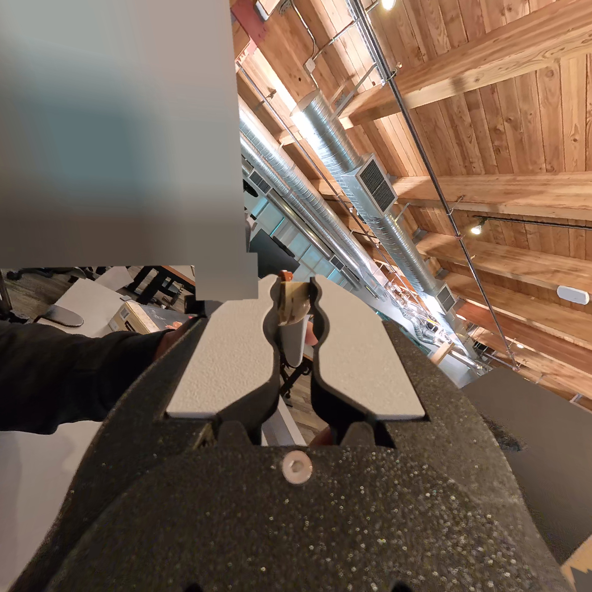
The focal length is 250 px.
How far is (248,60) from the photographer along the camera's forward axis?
3763mm

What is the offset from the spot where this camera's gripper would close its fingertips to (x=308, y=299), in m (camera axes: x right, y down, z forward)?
(0.007, 0.012, -0.010)

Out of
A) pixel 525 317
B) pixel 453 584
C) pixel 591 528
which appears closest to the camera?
pixel 453 584

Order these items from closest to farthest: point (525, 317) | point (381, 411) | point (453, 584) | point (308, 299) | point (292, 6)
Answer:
point (453, 584) < point (381, 411) < point (308, 299) < point (292, 6) < point (525, 317)

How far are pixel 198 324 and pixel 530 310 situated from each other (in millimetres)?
5314

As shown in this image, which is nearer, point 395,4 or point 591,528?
point 591,528

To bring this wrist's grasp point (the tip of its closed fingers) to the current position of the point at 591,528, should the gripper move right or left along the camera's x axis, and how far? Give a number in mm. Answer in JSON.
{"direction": "right", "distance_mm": 464}

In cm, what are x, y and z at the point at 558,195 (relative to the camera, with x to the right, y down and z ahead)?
(220.8, -84.2, 209.1)

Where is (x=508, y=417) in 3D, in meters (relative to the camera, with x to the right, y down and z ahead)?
(0.483, 0.277, 0.565)

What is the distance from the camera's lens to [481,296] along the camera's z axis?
14.662ft

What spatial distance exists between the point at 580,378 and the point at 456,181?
501.9cm

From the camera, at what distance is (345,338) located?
0.285 ft

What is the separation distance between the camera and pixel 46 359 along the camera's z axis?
8.93 inches

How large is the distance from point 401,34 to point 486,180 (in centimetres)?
160.3

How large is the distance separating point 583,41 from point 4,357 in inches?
93.94

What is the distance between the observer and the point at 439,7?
5.932 ft

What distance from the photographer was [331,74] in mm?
2929

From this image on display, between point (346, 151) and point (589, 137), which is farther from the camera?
point (346, 151)

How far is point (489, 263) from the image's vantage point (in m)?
3.434

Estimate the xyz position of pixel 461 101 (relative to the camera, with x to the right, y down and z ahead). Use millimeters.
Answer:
(1491, -1752, 2239)

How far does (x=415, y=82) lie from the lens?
2.107 metres

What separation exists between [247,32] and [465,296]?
16.519ft

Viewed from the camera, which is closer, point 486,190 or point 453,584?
point 453,584

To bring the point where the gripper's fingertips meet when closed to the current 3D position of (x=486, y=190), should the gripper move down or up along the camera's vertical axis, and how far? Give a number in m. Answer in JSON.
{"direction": "up", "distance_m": 1.086}

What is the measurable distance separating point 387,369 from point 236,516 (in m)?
0.053

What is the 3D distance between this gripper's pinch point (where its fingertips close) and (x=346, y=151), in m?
3.093

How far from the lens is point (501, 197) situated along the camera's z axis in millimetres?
2435
